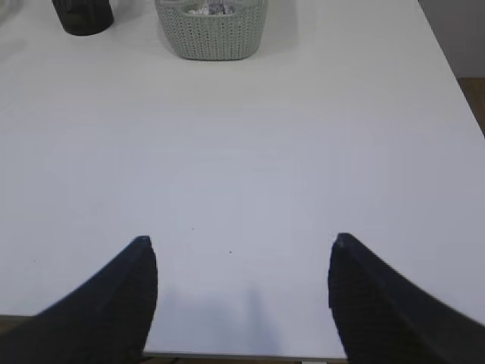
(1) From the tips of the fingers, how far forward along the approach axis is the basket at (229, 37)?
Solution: 0.423 m.
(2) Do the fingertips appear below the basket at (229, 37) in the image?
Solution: Yes.
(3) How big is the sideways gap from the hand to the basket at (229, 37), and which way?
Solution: 0.006 m to the left.
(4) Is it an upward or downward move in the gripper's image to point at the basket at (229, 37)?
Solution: Up.
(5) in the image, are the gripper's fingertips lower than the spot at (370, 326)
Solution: No.
